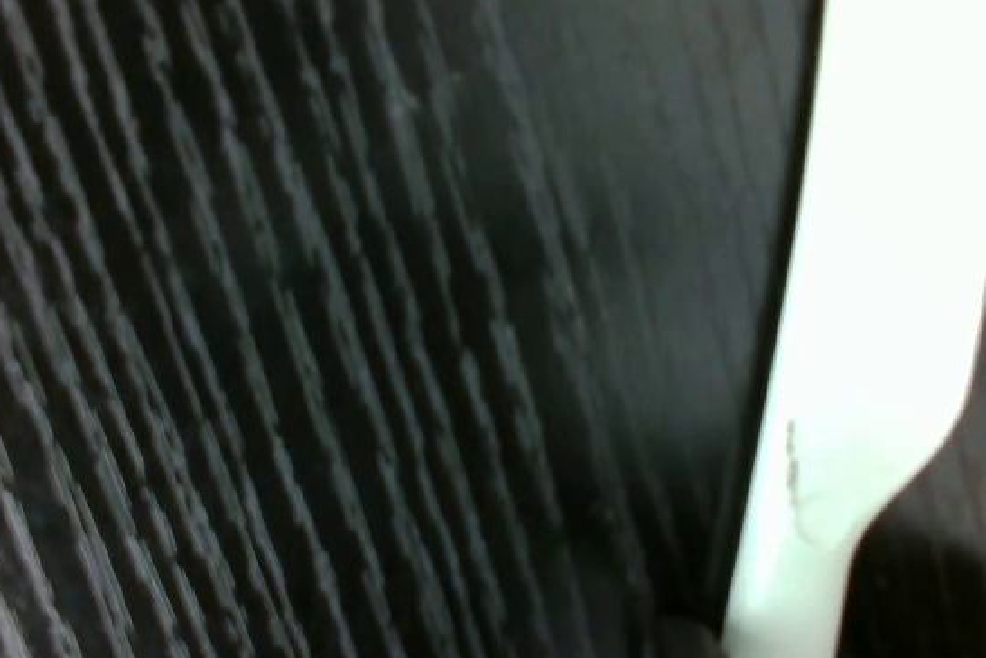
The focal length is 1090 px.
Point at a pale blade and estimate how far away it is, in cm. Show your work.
Location: (873, 317)
Edges: (769, 370), (965, 400)
Apparent size = √((965 - 769)² + (400 - 370)²) = 198 px
True size ≈ 2.2 cm
Depth = focal length × true size / apparent size = 1090 × 2.2 / 198 = 12.1 cm
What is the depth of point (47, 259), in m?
0.10
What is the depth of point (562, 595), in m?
0.12
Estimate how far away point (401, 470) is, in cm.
11.3
